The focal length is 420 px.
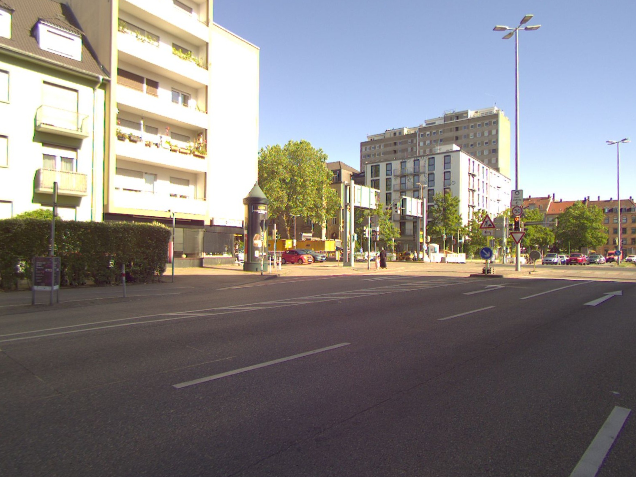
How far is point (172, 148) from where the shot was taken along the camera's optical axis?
25.3 m

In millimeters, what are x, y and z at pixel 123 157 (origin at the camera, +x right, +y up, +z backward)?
(-11492, 4572, -23771)

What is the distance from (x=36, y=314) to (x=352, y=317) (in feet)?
21.7

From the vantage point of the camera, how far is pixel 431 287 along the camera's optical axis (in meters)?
14.3

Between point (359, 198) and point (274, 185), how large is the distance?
113 feet

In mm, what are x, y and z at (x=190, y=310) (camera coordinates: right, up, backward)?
(-2702, -1471, -8611)

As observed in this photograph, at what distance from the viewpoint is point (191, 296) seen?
11809mm

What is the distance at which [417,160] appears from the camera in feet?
258

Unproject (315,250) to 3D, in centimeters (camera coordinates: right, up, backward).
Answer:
(-42, -157, -5792)

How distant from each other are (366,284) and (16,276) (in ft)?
40.0

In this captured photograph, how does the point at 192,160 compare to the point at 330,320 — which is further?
the point at 192,160

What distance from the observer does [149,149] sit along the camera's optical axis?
23.9 meters

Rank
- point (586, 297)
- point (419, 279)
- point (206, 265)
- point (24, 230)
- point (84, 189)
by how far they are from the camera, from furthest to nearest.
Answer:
1. point (206, 265)
2. point (84, 189)
3. point (419, 279)
4. point (24, 230)
5. point (586, 297)

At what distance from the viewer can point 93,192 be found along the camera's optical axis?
21.9 m

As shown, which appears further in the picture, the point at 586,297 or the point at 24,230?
the point at 24,230

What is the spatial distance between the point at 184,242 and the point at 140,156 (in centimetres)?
675

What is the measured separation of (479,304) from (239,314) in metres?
5.84

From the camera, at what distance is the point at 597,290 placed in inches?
551

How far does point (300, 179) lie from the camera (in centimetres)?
7200

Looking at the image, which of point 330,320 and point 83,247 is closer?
point 330,320

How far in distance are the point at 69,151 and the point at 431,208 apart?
59.8 metres

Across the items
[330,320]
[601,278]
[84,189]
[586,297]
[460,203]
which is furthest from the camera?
[460,203]

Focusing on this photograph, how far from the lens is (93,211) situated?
71.6 ft
